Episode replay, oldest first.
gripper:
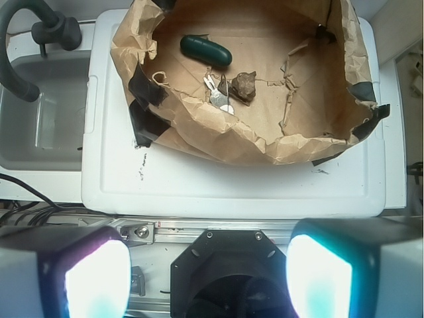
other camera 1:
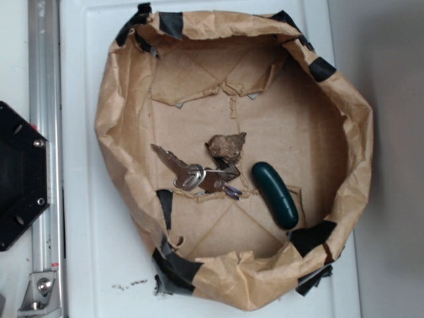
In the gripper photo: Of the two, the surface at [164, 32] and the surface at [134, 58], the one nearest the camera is the surface at [134, 58].
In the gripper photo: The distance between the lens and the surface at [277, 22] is 293 millimeters.
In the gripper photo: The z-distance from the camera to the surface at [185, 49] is 295 millimeters.
